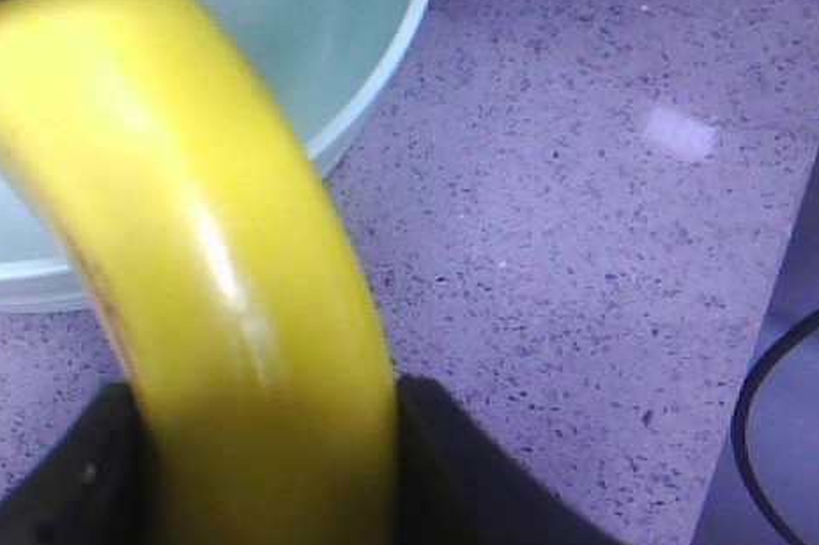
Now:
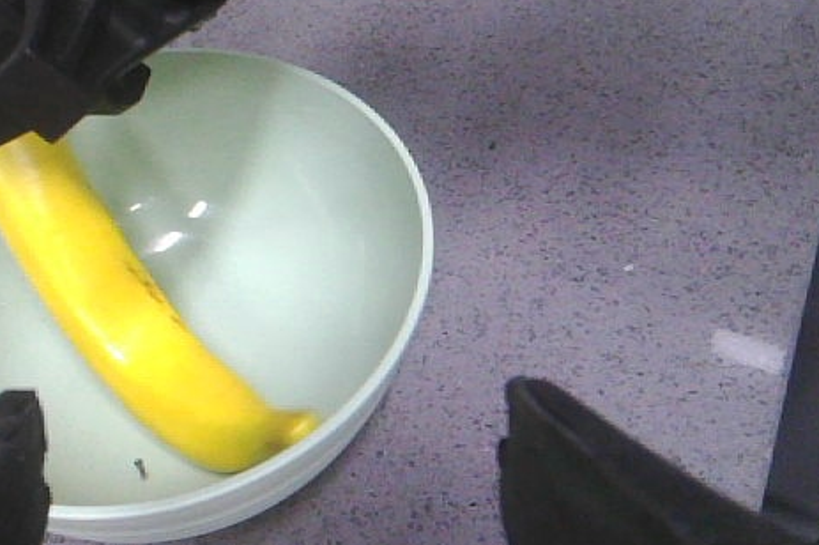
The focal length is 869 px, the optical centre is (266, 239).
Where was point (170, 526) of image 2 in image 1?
[63, 299]
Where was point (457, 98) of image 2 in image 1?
out of view
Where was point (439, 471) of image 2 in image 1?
[404, 241]
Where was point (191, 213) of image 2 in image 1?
out of view
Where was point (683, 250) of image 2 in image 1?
out of view
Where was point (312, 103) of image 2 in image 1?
out of view
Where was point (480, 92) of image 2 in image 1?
out of view
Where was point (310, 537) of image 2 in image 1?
hidden
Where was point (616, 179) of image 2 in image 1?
out of view
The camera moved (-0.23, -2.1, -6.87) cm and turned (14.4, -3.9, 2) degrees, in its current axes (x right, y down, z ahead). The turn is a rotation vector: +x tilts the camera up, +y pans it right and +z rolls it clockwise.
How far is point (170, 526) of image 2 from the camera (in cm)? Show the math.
Same point in image 1: (63, 299)
Lens distortion: small
With the camera's turn undone = (63, 299) rotated by (-14.4, 3.9, -2) degrees = (122, 531)
Disparity in x = 122 - 170 = -48 px
Pixels from centre = 122 - 266 = -144 px
Depth = (focal length * move right - pixels from centre * move ahead) / disparity = (869 * (-0.23) - (-144) * (-6.87)) / (-48) = (-199.87 - 989.28) / (-48) = -1189.15 / (-48) = 24.8 cm
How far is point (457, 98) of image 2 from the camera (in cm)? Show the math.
Same point in image 1: out of view, so can't triangulate
Depth ~ 47.1 cm
